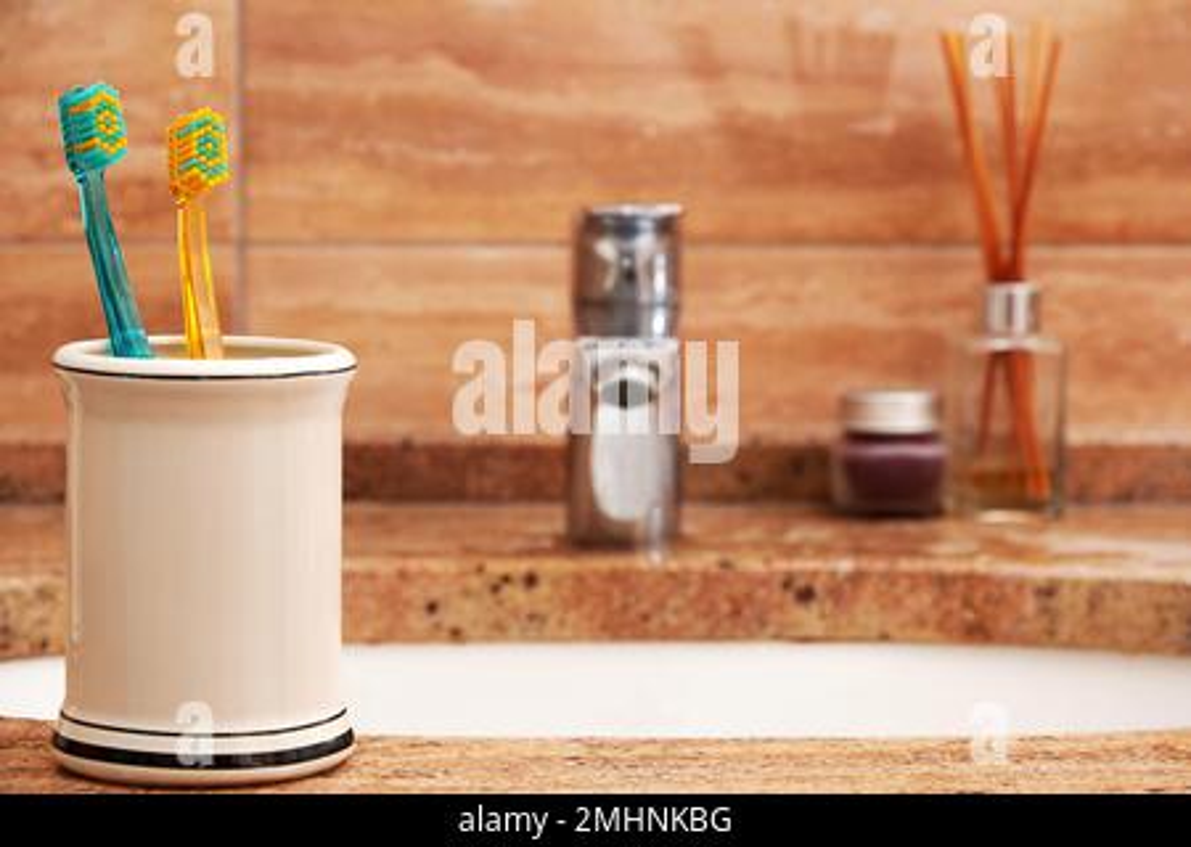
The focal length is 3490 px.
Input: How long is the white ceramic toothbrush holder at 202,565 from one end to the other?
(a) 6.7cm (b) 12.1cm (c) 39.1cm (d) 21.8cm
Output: (b) 12.1cm
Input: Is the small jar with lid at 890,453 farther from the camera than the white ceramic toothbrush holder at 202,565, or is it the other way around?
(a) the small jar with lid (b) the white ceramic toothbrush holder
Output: (a) the small jar with lid
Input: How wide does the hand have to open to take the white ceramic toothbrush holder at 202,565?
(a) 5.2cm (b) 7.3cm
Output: (b) 7.3cm
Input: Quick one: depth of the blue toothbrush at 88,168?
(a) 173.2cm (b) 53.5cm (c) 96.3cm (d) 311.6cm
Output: (c) 96.3cm
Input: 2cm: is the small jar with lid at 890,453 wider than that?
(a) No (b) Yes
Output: (b) Yes
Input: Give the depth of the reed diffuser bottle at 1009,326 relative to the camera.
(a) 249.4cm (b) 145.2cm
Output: (b) 145.2cm
